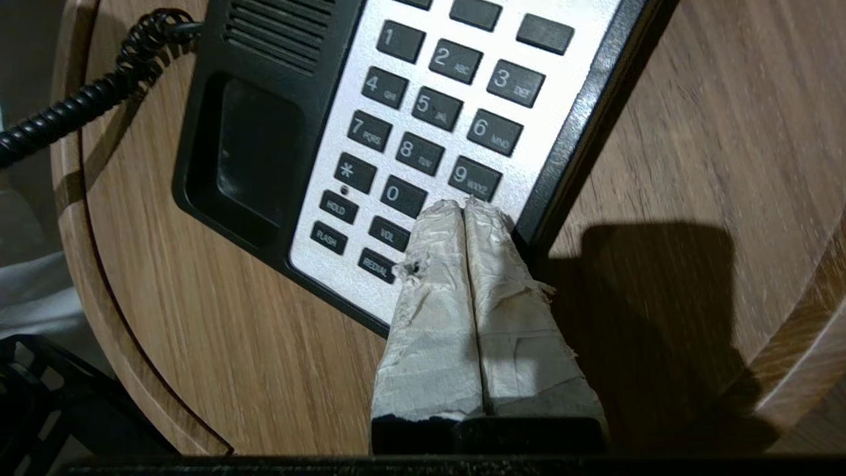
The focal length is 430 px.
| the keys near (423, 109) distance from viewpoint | 13.5 cm |
